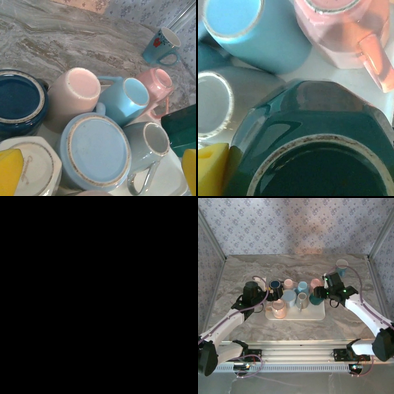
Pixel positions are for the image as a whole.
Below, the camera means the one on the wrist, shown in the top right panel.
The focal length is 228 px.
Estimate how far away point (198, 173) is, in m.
0.068
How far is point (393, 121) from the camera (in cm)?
23.7
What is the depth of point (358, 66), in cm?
24.2
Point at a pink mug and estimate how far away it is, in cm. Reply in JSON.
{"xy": [338, 5], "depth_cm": 15.3}
